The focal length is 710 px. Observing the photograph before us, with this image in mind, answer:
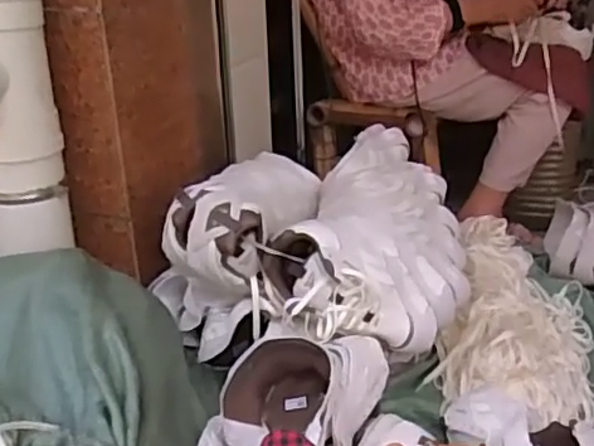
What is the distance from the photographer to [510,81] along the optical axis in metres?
1.359

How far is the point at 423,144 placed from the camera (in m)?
1.450

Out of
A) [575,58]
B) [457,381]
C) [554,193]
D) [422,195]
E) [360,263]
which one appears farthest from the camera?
[554,193]

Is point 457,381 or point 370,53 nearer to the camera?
point 457,381

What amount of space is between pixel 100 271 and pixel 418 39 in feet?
2.391

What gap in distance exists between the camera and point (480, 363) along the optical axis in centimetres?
100.3

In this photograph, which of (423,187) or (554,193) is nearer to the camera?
(423,187)

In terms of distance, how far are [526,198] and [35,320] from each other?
103.7cm

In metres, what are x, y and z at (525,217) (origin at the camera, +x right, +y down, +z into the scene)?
(0.505, -0.013, 1.522)

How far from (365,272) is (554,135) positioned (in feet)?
2.198

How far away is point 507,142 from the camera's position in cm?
139.6

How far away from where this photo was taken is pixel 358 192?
1.098m

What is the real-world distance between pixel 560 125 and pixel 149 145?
790 mm

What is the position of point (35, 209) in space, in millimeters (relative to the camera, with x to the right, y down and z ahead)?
(-355, -18, 1015)

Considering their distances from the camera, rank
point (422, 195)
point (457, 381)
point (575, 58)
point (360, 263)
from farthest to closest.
point (575, 58)
point (422, 195)
point (457, 381)
point (360, 263)

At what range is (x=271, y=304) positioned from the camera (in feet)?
3.123

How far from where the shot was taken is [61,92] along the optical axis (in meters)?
1.037

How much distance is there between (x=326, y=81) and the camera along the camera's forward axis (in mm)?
1555

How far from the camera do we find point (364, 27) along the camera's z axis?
1.310 m

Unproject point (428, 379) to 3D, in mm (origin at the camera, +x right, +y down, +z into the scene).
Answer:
(202, 241, 1068)

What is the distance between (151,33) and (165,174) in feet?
0.741

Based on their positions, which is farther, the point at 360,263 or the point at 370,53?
the point at 370,53

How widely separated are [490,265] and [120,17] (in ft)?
2.357
